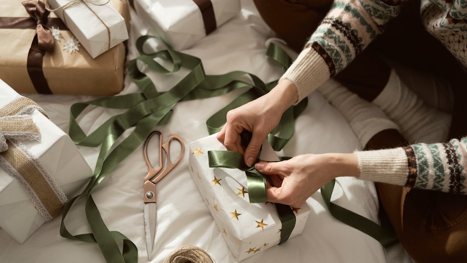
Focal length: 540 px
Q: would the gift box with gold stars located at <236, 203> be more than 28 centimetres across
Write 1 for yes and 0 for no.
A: 0
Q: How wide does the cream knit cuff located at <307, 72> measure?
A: approximately 8.1 centimetres
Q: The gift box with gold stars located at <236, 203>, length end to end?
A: approximately 18.7 centimetres
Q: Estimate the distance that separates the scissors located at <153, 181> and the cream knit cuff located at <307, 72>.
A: approximately 29.5 centimetres
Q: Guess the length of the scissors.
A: approximately 19.5 centimetres
